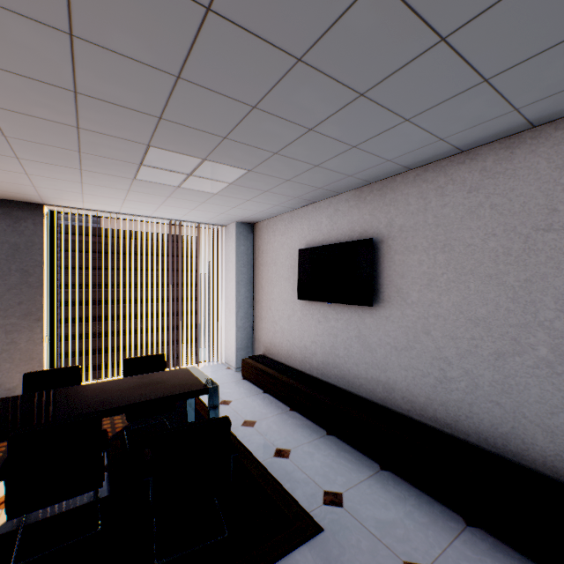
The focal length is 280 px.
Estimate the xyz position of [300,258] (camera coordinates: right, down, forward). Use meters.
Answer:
(0.30, -0.37, 4.44)

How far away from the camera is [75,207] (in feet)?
15.0

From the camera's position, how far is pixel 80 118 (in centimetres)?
206

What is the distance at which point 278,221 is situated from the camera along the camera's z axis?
5098mm

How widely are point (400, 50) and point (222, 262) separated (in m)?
5.21

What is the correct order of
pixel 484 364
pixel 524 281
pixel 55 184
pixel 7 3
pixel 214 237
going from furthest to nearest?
1. pixel 214 237
2. pixel 55 184
3. pixel 484 364
4. pixel 524 281
5. pixel 7 3

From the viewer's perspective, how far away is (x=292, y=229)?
4766 millimetres

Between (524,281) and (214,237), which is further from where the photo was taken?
(214,237)

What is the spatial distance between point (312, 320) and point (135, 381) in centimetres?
247

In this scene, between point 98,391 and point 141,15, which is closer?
point 141,15

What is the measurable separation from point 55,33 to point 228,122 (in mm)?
1027

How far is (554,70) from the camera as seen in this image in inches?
62.4

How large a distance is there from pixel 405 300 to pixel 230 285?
3.72 m

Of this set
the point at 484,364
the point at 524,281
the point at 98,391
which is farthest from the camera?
the point at 98,391

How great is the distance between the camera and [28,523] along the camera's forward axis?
2113 mm

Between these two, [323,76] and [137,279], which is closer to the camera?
[323,76]

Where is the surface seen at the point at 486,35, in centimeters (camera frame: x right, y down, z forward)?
(99, -119, 136)

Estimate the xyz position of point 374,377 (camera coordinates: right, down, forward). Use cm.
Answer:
(112, 115, 339)

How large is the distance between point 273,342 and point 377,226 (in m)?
2.91

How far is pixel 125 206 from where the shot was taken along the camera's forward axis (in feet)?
14.8

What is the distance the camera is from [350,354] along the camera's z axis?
146 inches

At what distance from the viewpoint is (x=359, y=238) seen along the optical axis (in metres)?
3.57

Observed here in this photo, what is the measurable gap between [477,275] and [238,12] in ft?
8.38
